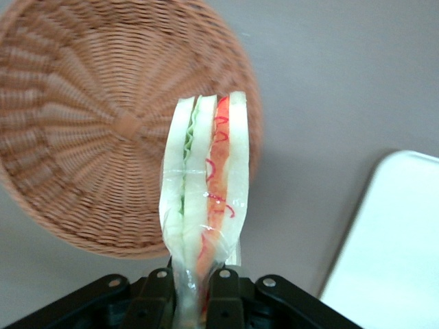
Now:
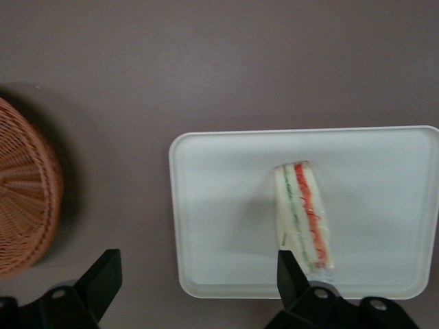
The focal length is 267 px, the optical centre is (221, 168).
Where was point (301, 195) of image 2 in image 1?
out of view
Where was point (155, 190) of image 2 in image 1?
[333, 201]
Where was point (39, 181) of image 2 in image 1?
hidden
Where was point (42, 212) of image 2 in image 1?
hidden
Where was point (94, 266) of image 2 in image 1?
on the gripper
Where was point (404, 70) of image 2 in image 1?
out of view
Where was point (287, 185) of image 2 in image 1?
out of view
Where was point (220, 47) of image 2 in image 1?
out of view
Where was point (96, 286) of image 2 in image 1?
on the gripper
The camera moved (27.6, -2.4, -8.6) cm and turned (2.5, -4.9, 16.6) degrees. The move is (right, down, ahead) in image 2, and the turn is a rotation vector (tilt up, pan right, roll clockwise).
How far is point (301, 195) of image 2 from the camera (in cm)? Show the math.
Same point in image 1: out of view, so can't triangulate
Depth by eye ≈ 34.9 cm
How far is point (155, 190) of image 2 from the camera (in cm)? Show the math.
Same point in image 1: (333, 201)
Lens distortion: small
Without the rotation = (333, 201) rotated by (-2.5, 4.9, -16.6) degrees = (368, 176)
Parallax in x = 368 - 155 = 213 px
Pixels from centre = 368 - 221 = 147 px
Depth = (focal length * move right - pixels from centre * move ahead) / parallax = (267 * 27.6 - 147 * (-8.6)) / 213 = (7369.2 - (-1264.2)) / 213 = 8633.4 / 213 = 40.5 cm
